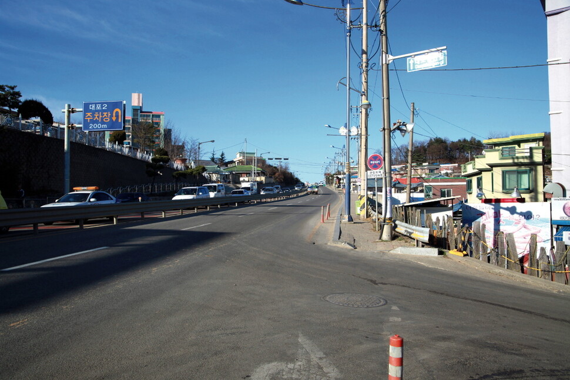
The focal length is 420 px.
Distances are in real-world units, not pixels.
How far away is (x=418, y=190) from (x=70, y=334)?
2540 inches

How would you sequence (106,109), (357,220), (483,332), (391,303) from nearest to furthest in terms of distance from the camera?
(483,332)
(391,303)
(357,220)
(106,109)

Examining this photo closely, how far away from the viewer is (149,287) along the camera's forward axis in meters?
7.29

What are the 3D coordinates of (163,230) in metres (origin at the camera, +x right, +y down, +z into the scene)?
(-4.73, 1.56, 16.22)

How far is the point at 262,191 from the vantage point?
6931cm

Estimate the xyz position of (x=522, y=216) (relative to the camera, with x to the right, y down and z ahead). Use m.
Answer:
(12.16, 1.37, 21.41)

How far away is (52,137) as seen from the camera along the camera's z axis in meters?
32.2

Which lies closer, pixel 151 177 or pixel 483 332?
pixel 483 332

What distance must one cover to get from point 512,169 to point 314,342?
112ft

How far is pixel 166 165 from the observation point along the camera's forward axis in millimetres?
57844

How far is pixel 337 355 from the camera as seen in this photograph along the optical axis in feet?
14.9

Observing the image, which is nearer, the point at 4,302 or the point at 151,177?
the point at 4,302

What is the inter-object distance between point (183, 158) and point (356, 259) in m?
59.8

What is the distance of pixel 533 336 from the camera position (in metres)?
5.48

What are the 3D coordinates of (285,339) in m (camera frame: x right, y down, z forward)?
(0.01, 1.77, 4.97)

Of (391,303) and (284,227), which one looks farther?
(284,227)

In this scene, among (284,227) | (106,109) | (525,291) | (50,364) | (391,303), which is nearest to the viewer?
(50,364)

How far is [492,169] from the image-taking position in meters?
34.6

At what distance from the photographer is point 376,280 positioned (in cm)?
850

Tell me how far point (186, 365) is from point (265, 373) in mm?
821

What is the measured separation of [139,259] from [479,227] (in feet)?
32.4

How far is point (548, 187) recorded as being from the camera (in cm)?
2516

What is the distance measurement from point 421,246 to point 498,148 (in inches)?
1005
